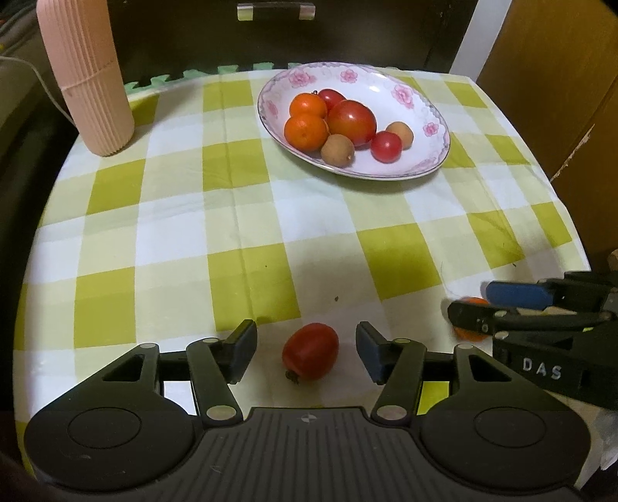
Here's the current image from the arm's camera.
If the red tomato @ x=309, y=353 were shoved straight away from the ribbed pink cylinder @ x=97, y=98, which way would it slide in the camera's view, right or left?
right
After a horizontal mirror of the image, is the ribbed pink cylinder @ x=97, y=98 found to the right or left of the small orange @ x=305, y=131?
right
